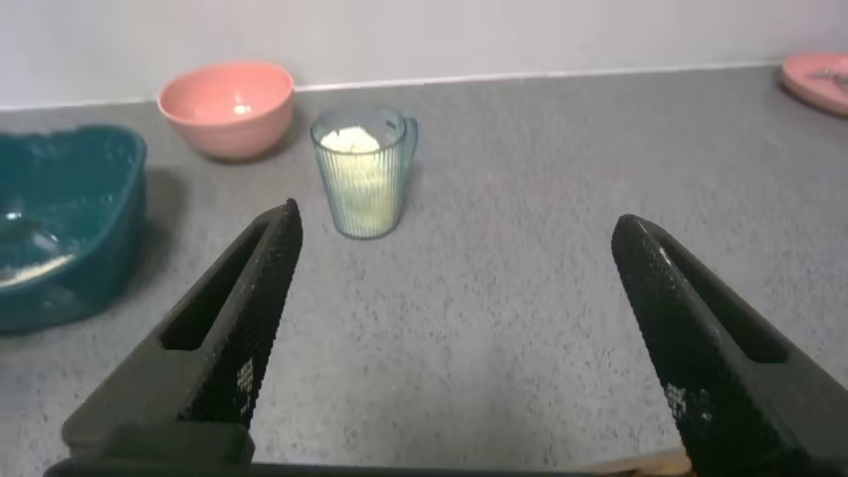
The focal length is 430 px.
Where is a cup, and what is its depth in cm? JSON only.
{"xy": [358, 175], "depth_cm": 36.4}
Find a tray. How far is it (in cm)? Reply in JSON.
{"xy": [92, 172], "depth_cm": 43.3}
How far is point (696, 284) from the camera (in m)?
0.092
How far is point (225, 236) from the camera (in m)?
0.429
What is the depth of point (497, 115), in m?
0.598
